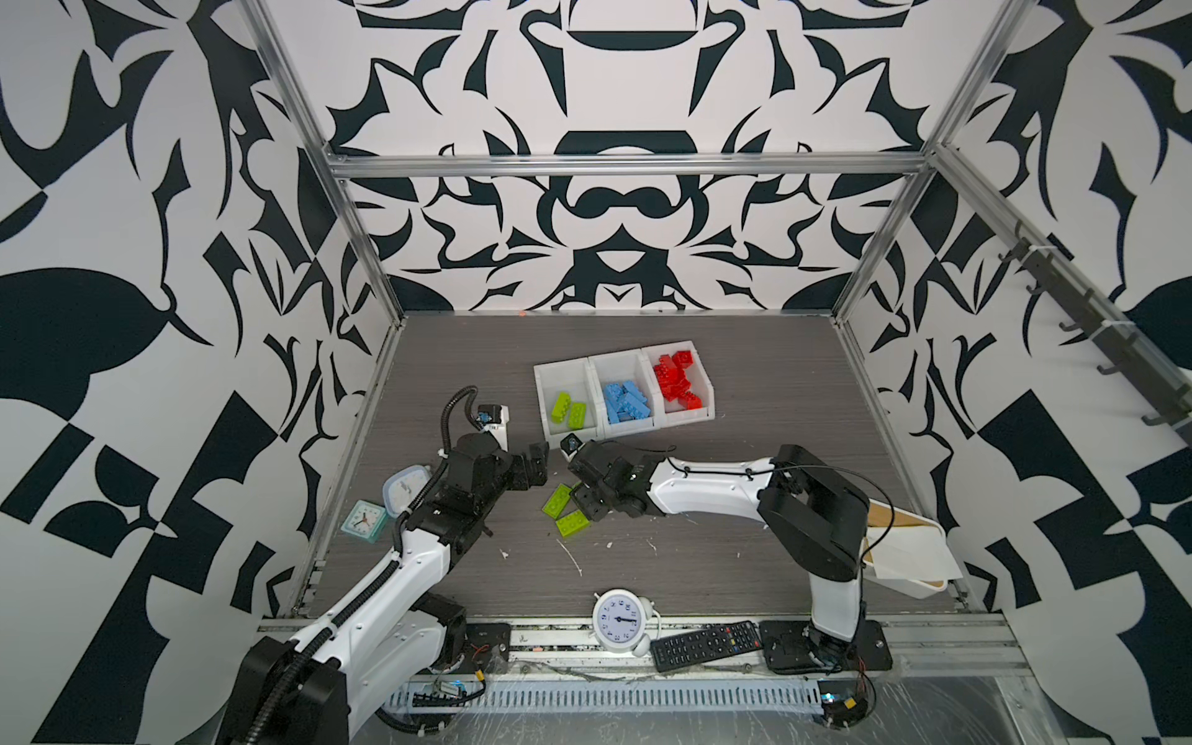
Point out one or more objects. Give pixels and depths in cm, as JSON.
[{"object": "small green square clock", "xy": [367, 519], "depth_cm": 87.2}, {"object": "black remote control", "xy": [701, 645], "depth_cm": 74.4}, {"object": "white analog clock", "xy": [621, 616], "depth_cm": 76.4}, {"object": "white cable duct", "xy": [751, 695], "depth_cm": 71.9}]
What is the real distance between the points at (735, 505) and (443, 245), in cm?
89.7
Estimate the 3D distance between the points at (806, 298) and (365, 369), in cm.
115.1
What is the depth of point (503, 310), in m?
1.277
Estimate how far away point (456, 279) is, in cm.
120.8
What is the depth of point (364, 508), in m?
0.882
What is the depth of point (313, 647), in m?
0.427
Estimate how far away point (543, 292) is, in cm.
123.9
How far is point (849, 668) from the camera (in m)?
0.669
